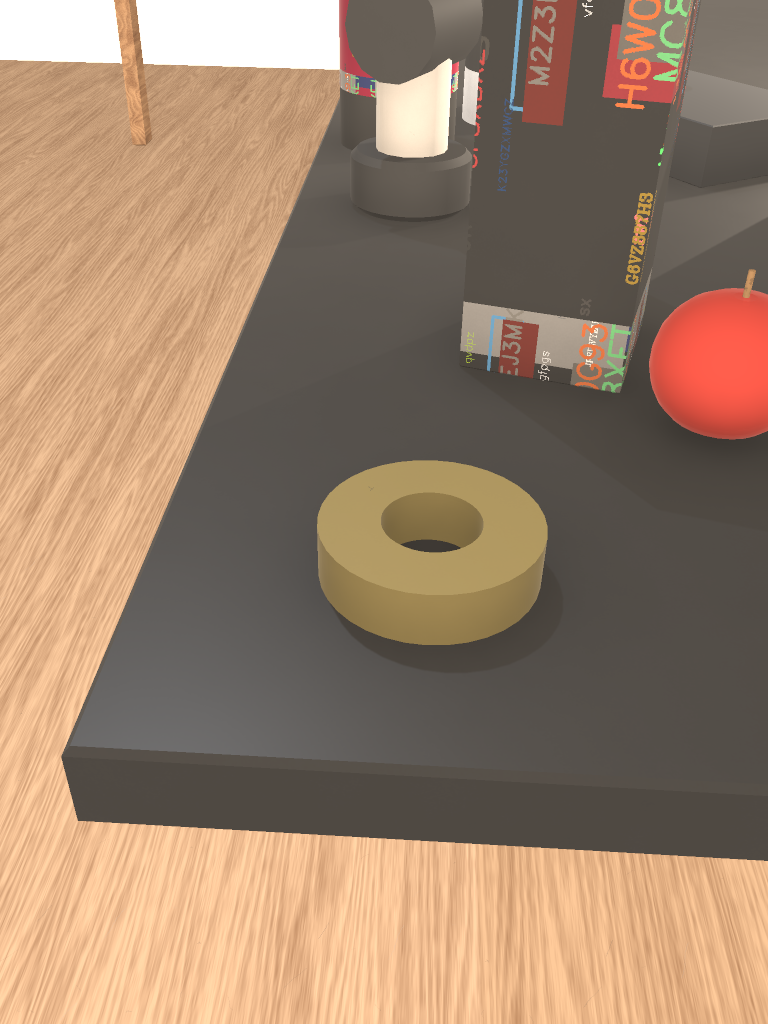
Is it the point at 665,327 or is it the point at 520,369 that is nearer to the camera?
the point at 665,327

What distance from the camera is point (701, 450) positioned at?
0.374 m

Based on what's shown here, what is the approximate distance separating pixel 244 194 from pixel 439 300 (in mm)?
2745

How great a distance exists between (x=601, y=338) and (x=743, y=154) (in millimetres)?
350

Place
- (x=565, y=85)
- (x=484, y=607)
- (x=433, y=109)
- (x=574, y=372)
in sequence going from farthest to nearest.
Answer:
1. (x=433, y=109)
2. (x=574, y=372)
3. (x=565, y=85)
4. (x=484, y=607)

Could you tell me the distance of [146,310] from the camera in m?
2.294

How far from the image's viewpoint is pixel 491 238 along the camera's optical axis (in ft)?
1.287

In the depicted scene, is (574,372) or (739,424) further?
(574,372)

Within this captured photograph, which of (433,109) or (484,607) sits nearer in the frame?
(484,607)

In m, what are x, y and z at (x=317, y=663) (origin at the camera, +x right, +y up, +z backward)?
(-0.019, -0.043, -0.274)

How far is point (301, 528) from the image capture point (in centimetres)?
32.7

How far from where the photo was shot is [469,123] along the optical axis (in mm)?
795

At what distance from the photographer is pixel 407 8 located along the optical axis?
0.524m

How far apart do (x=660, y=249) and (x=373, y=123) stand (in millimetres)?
255

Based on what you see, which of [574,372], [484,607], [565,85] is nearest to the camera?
[484,607]

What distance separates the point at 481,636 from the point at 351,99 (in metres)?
0.539

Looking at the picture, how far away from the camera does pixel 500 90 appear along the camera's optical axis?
0.360 meters

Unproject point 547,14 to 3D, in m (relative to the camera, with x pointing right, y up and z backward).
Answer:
(0.058, 0.176, -0.341)

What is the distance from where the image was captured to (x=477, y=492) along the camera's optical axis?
313mm

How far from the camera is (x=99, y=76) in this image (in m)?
4.460

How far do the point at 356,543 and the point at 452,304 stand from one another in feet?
0.760

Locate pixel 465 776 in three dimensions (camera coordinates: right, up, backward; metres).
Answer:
(0.021, -0.067, -0.244)

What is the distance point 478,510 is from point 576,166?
15.1 cm
